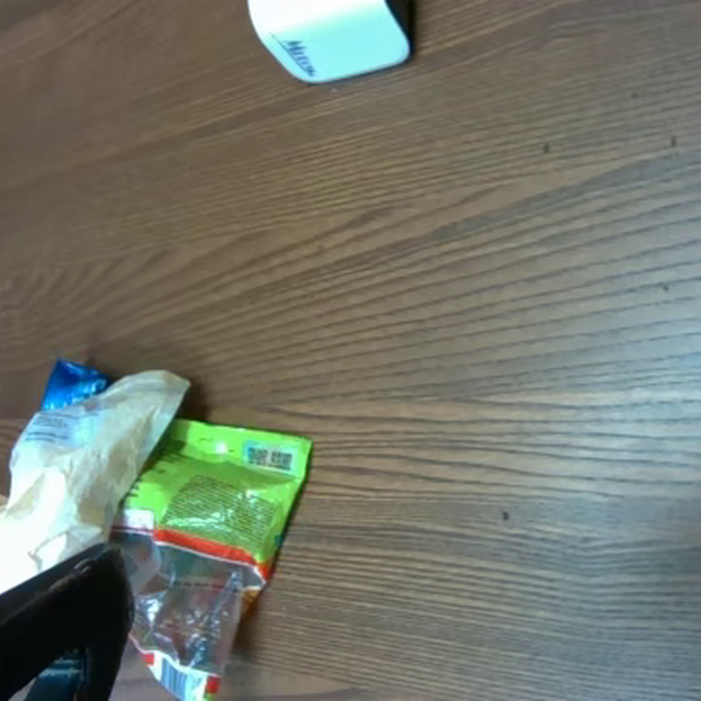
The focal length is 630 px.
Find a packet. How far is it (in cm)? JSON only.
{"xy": [211, 499], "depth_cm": 39.1}
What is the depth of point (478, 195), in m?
0.366
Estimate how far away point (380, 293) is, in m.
0.385
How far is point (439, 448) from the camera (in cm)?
35.6
